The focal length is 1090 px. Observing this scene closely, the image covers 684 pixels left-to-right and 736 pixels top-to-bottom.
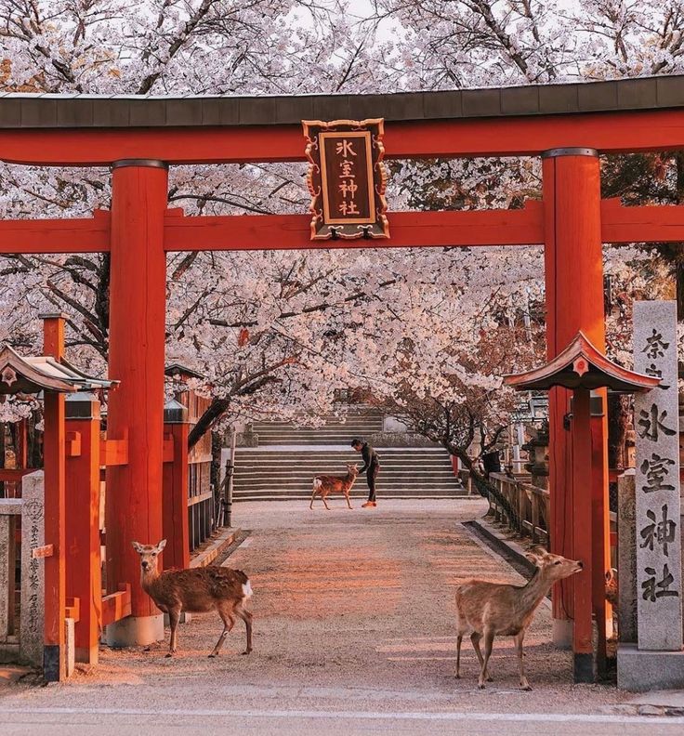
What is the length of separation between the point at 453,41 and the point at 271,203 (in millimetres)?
4516

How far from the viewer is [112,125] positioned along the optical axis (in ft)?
32.4

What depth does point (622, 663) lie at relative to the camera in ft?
24.2

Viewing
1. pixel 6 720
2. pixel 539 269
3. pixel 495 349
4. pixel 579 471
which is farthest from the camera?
pixel 495 349

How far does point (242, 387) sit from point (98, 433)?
623 centimetres

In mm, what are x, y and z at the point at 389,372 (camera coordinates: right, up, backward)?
(752, -66, -17125)

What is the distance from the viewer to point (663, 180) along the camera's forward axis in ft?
48.9

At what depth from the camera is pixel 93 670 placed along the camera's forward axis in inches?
319

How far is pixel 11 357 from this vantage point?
7418 mm

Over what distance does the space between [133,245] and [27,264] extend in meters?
3.59

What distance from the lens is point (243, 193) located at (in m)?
13.9

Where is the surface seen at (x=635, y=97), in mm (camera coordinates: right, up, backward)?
(2593, 2396, -9633)

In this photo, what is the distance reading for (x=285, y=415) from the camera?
1945 centimetres

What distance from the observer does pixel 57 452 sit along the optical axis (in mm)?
7805

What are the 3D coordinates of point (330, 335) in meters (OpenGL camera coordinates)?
(-0.16, 0.45, -15.00)

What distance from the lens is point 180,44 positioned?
1370cm

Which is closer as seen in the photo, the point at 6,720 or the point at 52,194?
the point at 6,720

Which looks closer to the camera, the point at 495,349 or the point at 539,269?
the point at 539,269

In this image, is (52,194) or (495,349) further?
(495,349)

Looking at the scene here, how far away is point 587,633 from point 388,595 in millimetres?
4940

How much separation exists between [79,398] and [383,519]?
49.9ft

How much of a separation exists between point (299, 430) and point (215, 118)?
27348 mm

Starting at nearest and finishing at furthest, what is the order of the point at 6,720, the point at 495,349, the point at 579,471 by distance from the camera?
the point at 6,720, the point at 579,471, the point at 495,349
